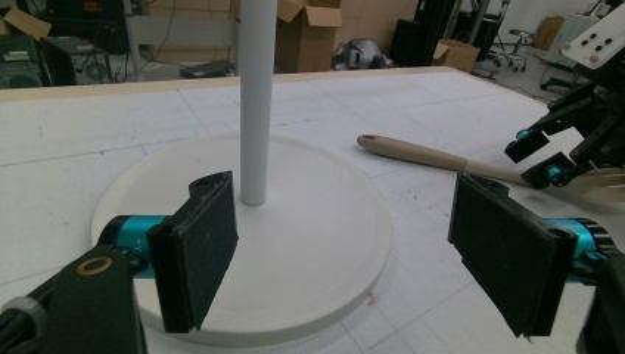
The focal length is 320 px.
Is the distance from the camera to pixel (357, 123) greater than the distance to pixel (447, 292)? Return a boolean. True
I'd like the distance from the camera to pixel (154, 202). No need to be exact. Approximately 9 inches.
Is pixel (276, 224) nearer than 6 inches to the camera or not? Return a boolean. False
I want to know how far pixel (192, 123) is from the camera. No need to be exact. Approximately 14 inches.
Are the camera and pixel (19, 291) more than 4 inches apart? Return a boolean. True
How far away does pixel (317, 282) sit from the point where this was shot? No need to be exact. Approximately 8 inches.
